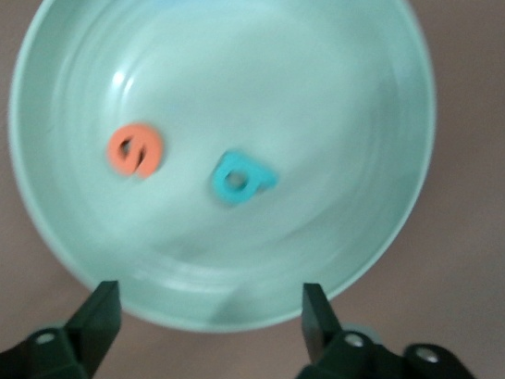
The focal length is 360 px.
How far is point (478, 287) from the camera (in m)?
0.244
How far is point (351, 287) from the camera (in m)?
0.226
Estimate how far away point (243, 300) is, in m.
0.196
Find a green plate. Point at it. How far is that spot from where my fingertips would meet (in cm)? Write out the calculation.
Where the fingertips would meet: pixel (213, 295), depth ≈ 16.4 cm
Green plate: pixel (309, 52), depth ≈ 18.6 cm
Forward = object depth - fingertip depth = 18.6 - 16.4 = 2.2 cm
Right of the fingertips ≈ 4.8 cm
Down from the fingertips ≈ -11.8 cm
Distance = √(forward² + right² + down²) = √(2.2² + 4.8² + (-11.8)²) = 12.9 cm
